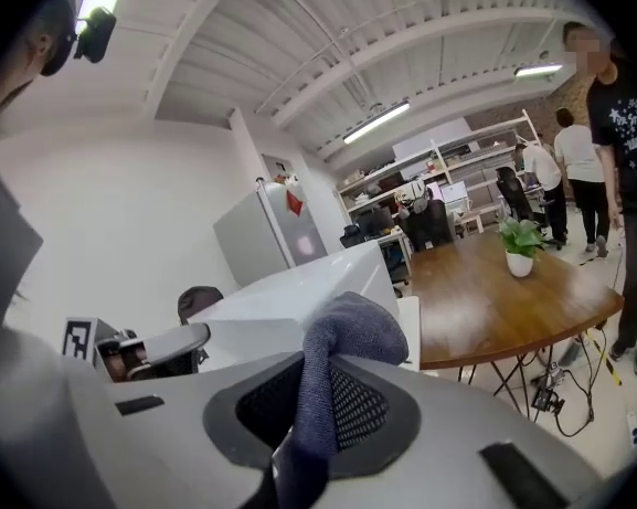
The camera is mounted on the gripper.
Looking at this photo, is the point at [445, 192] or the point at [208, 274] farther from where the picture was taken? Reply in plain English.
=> Comparing how far the point at [445, 192] and the point at [208, 274] are from the camera, the farther is the point at [445, 192].
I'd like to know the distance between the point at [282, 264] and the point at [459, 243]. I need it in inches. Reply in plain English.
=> The vector from the point at [282, 264] to the point at [459, 243] has a length of 45.0 inches.
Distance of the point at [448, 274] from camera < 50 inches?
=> yes
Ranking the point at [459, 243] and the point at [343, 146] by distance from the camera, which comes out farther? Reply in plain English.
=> Between the point at [459, 243] and the point at [343, 146], the more distant from the lens is the point at [343, 146].
